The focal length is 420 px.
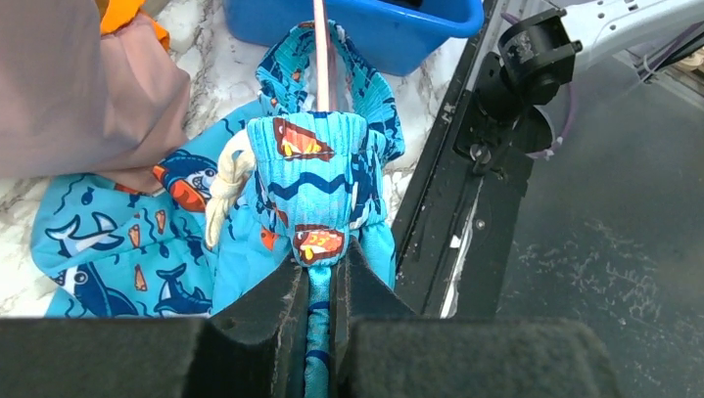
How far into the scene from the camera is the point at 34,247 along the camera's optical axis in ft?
1.15

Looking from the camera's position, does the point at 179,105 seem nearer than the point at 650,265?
Yes

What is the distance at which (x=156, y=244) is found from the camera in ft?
1.27

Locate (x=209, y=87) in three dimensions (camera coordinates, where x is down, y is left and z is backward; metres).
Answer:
(-0.127, 0.163, -0.478)

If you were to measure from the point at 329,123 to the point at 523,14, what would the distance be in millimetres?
724

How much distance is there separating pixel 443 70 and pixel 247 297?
57.2cm

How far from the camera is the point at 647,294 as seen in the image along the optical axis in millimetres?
560

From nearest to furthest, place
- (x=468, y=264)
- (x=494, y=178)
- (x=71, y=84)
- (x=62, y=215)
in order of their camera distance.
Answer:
1. (x=71, y=84)
2. (x=62, y=215)
3. (x=468, y=264)
4. (x=494, y=178)

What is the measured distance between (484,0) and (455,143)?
0.31 metres

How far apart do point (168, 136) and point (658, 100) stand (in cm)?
79.0

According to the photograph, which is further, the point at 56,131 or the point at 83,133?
the point at 83,133

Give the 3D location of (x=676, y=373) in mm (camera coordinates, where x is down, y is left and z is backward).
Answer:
(216, -401, -526)

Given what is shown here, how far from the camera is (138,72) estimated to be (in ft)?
1.13

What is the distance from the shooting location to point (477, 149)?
0.56 metres

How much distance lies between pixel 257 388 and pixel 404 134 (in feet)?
1.69

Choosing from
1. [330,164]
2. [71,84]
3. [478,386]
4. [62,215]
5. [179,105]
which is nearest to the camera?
[478,386]

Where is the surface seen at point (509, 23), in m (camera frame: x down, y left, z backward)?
(-0.287, -0.258, -0.686)

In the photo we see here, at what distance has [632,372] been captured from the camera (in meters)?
0.51

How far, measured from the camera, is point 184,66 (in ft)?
1.57

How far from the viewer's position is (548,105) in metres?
0.64

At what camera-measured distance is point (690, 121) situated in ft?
2.40

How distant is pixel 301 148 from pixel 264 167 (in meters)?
0.01
